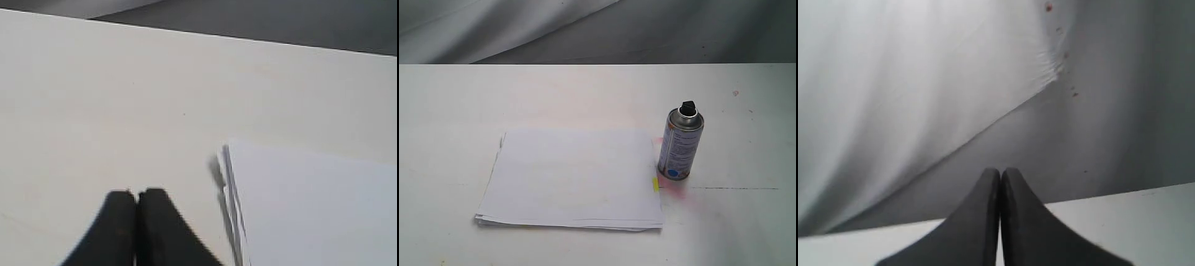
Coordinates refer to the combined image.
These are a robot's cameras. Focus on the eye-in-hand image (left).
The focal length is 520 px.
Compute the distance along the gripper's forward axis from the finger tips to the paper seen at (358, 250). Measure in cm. 21.9 centimetres
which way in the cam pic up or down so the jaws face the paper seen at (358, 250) down
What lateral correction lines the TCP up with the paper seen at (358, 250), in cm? right: 16.1 centimetres
